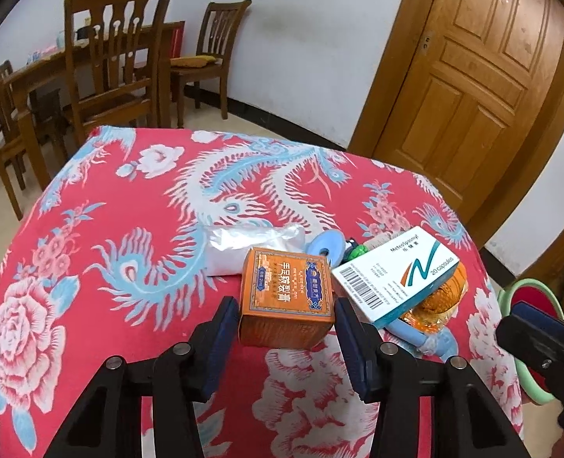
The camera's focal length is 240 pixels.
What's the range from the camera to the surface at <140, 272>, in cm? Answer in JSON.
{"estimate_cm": 16}
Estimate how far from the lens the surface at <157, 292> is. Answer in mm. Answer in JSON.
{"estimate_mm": 150}
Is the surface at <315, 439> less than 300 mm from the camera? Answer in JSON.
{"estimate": true}
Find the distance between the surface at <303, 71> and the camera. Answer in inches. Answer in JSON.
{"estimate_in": 47}
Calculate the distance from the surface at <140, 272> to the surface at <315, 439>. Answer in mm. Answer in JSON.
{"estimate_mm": 167}
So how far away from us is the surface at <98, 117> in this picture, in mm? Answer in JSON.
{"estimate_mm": 631}
